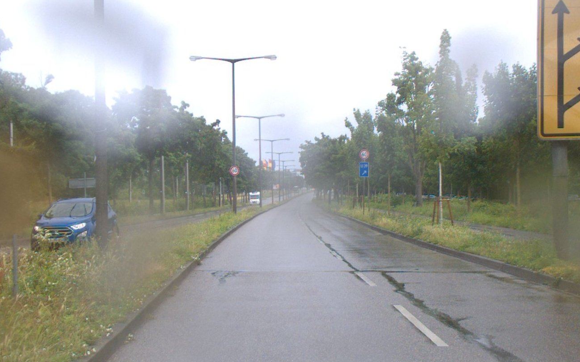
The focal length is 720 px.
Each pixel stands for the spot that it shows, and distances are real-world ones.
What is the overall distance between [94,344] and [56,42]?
3320 millimetres

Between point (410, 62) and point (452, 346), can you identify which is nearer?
point (452, 346)

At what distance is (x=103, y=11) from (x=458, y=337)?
9.13 m

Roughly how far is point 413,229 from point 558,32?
12.1 meters

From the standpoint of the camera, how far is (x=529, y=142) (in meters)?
14.9

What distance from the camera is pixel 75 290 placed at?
8.85 m

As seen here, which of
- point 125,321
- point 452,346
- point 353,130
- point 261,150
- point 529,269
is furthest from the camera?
point 353,130

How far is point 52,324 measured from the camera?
7.25m

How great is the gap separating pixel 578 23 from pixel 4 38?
2287 centimetres

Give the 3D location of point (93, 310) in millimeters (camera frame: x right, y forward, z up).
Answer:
(-2153, 7891, -1354)

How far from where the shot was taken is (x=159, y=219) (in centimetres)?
6187

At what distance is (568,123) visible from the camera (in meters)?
14.6

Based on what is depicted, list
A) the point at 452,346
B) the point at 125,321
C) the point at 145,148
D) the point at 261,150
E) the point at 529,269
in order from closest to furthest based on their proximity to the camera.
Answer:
the point at 452,346, the point at 125,321, the point at 529,269, the point at 261,150, the point at 145,148

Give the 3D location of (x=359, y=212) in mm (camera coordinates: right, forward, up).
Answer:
(5005, 51840, -2134)

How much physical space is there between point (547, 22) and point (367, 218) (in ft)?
95.2

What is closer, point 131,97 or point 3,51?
point 3,51

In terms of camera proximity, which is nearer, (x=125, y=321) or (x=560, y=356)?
(x=560, y=356)

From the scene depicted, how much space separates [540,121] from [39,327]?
35.5 feet

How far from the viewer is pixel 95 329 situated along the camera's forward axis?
24.7 feet

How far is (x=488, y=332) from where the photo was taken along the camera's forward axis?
8219mm

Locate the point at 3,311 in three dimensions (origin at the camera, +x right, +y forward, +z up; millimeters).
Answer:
(-2250, 5689, -978)

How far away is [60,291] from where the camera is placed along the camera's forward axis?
831 cm

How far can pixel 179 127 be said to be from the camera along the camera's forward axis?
2335 inches
